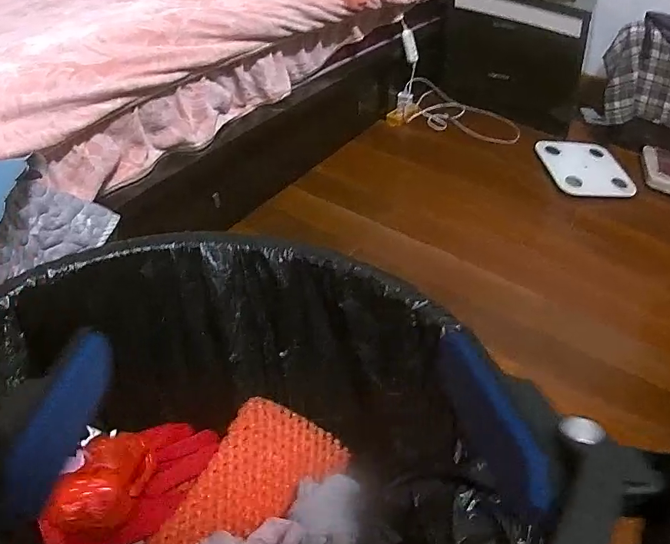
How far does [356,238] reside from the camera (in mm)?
1096

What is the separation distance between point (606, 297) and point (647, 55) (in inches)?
34.52

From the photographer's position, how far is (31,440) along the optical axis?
0.07 meters

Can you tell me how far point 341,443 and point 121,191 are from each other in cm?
66.6

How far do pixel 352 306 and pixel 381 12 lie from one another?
3.955ft

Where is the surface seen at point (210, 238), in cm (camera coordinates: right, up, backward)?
(-8.8, 2.3, -32.7)

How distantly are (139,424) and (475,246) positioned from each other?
0.90 m

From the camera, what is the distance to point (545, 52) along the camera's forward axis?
4.296 ft

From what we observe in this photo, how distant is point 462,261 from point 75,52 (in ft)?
2.98

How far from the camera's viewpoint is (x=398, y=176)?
50.53 inches

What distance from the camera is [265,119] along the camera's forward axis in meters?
1.03

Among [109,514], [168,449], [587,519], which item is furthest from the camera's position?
[168,449]

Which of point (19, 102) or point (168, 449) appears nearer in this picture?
point (168, 449)

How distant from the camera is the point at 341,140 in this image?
1.36 m

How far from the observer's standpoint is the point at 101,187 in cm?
75.4

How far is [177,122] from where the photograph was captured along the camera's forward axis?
2.797ft

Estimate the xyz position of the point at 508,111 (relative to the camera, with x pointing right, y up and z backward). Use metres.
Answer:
(0.632, 0.546, -1.529)

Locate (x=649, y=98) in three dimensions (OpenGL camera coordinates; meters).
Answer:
(1.091, 0.532, -1.259)

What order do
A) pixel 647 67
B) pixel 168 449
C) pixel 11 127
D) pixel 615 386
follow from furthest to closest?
pixel 647 67 → pixel 615 386 → pixel 11 127 → pixel 168 449

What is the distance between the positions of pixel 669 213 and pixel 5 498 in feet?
5.08

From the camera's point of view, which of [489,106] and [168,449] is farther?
[489,106]

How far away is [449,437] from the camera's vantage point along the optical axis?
0.25m

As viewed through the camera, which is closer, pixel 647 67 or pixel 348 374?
pixel 348 374
